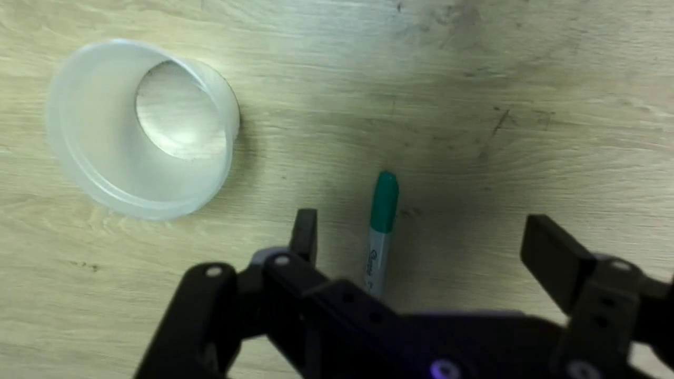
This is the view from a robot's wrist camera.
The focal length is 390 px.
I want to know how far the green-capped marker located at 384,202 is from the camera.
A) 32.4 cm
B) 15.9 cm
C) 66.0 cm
A) 32.4 cm

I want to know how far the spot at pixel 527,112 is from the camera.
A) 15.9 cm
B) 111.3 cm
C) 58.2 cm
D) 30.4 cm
D) 30.4 cm

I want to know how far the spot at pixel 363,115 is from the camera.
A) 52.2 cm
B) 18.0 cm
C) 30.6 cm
C) 30.6 cm

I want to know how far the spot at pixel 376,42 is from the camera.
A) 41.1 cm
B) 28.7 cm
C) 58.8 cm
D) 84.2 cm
B) 28.7 cm

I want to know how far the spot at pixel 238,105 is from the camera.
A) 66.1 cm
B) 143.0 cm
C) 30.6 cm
C) 30.6 cm

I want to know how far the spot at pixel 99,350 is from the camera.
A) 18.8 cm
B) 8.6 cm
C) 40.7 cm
C) 40.7 cm

